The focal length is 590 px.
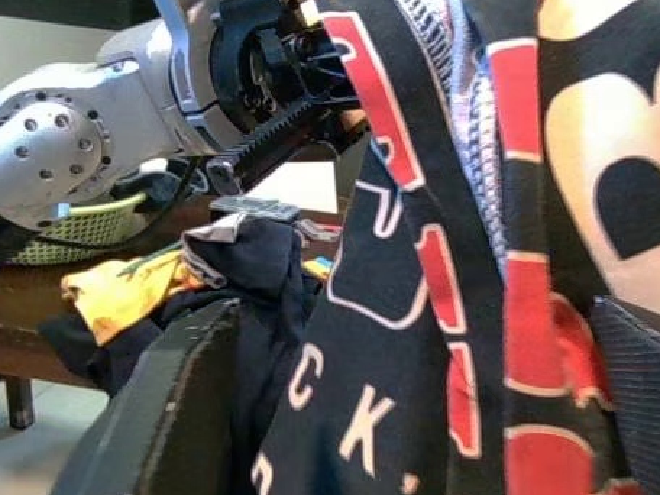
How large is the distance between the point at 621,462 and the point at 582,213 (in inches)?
1.75

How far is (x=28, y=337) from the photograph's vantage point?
68.3 cm

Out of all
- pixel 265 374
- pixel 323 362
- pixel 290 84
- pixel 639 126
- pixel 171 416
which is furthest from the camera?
pixel 265 374

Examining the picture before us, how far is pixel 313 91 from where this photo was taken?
20.0cm

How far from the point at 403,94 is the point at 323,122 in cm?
9.5

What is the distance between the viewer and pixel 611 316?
0.301ft

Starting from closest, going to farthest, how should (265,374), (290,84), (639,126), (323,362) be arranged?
1. (639,126)
2. (323,362)
3. (290,84)
4. (265,374)

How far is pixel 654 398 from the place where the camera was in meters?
0.082

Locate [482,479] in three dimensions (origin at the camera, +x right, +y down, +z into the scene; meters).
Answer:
(0.027, 0.041, 0.103)

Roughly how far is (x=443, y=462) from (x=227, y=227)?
59.7cm

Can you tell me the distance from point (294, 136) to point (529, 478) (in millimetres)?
141

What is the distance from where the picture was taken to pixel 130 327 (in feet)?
2.032

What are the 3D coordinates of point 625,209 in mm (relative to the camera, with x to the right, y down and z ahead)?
(55, -7, 107)

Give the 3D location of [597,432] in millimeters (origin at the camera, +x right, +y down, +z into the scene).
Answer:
(45, 31, 97)

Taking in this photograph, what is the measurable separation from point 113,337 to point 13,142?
38.6 centimetres

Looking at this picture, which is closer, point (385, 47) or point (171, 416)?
point (171, 416)

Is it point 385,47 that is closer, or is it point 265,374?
point 385,47

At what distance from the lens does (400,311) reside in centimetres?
12.5

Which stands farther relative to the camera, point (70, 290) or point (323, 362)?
point (70, 290)

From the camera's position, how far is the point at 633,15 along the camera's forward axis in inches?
4.34

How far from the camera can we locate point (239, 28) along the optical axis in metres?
0.206

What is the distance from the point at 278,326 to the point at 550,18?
557 mm

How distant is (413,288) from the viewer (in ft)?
0.402
